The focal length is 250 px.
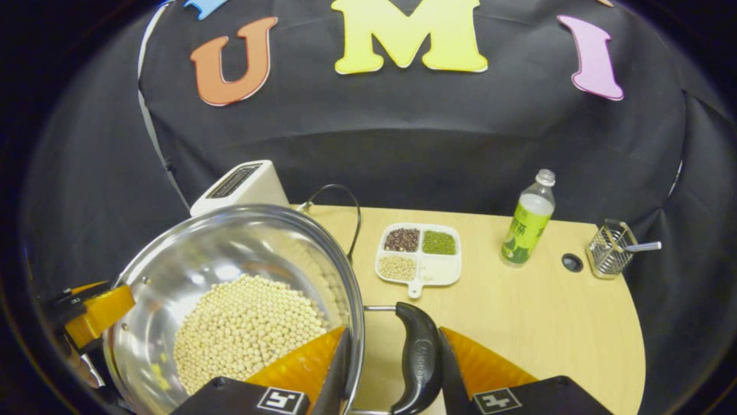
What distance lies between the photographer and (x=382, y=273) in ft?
1.384

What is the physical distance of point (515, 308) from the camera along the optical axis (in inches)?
12.97

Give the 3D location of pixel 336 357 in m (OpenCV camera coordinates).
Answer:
(-0.017, 0.080, 0.097)

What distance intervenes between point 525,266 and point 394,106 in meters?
0.501

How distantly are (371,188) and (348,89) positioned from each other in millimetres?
320

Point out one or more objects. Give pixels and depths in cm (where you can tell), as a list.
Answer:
- green bottle (529, 219): 33.4 cm
- wire basket (609, 249)
- wooden table (547, 322): 28.8 cm

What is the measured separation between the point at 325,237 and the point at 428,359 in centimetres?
11.9

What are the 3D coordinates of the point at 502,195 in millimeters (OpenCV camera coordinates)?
(375, -46, 624)

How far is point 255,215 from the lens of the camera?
8.74 inches

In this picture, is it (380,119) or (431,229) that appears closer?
(431,229)

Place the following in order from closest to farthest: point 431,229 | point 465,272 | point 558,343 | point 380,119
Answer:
point 558,343 < point 465,272 < point 431,229 < point 380,119

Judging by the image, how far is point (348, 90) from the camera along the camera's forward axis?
0.553 meters

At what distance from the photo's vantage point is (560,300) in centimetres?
31.6

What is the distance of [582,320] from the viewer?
0.871 feet

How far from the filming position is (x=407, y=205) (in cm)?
72.2

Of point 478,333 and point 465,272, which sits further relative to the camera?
point 465,272

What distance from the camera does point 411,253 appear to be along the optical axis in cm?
45.0

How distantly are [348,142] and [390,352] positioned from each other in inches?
21.84
